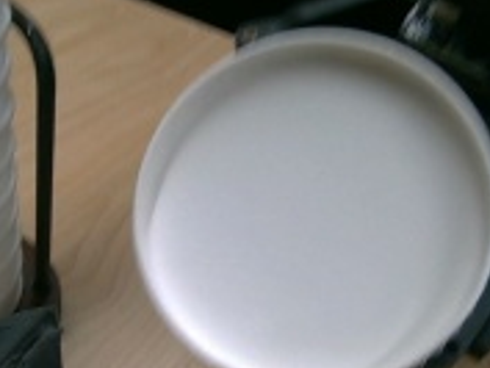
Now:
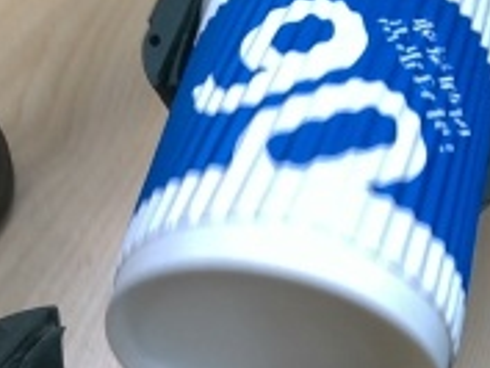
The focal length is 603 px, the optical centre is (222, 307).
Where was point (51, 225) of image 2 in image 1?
[85, 363]
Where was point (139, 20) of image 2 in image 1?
hidden
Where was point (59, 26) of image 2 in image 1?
[120, 190]
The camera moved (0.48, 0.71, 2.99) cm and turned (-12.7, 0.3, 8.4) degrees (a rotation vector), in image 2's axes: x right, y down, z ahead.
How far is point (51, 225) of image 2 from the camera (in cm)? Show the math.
Same point in image 1: (85, 363)
Lens distortion: small
With the camera's turn undone = (85, 363) rotated by (12.7, -0.3, -8.4) degrees = (81, 249)
Shift in x = 81 - 51 = 30 px
Pixels from centre = 81 - 222 = -141 px
Depth = (focal length * move right - pixels from centre * move ahead) / shift = (603 * 0.48 - (-141) * 2.99) / 30 = (289.44 - (-421.59)) / 30 = 711.03 / 30 = 23.7 cm
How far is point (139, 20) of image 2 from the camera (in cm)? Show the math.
Same point in image 1: hidden, so can't triangulate
Depth ~ 31.6 cm
